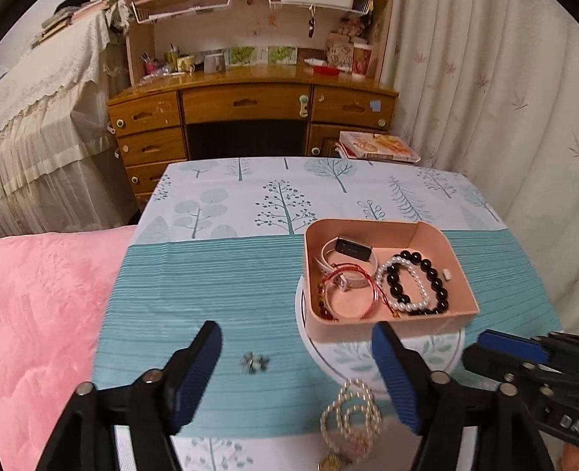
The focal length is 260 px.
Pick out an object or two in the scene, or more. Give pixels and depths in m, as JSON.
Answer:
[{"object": "cloth", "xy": [212, 277], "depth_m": 0.275}]

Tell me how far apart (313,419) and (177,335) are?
0.498ft

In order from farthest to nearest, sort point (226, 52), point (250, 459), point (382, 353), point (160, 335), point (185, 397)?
point (226, 52), point (160, 335), point (250, 459), point (382, 353), point (185, 397)

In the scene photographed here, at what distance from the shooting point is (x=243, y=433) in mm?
162

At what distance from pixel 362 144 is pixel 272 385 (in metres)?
0.769

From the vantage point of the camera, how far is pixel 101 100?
782mm

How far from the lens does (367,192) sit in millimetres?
408

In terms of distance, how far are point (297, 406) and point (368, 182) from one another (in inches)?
14.57

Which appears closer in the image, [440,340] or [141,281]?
[440,340]

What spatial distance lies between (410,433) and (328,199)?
32.6 cm

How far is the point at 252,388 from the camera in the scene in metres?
0.192

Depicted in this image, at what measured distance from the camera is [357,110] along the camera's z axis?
0.902m

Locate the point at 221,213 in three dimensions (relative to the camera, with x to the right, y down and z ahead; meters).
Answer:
(-0.096, -0.031, 0.352)

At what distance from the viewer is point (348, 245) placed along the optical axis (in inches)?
11.32

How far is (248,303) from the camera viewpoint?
0.254 metres

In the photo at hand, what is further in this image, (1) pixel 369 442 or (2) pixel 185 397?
(1) pixel 369 442

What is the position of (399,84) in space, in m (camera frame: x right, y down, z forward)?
(0.450, -0.646, 0.868)

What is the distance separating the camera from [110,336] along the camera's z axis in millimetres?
211
